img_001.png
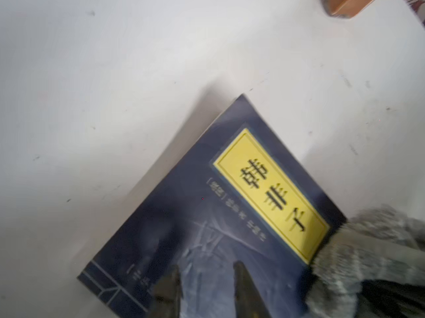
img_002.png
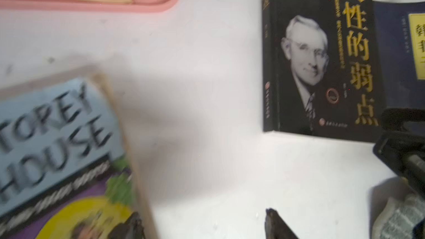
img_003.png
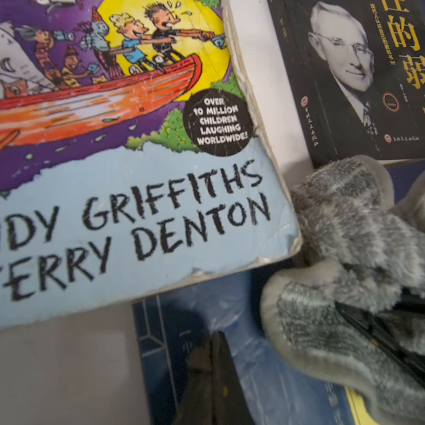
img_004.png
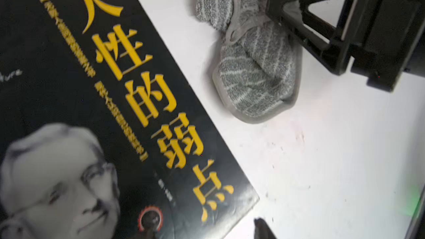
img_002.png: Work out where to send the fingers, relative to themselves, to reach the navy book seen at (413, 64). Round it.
right 12 inches, up 1 inch, forward 8 inches

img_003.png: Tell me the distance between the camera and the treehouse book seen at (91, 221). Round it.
3 inches

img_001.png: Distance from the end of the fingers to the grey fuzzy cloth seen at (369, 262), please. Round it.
4 inches

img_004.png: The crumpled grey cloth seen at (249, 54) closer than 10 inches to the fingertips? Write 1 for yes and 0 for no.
1

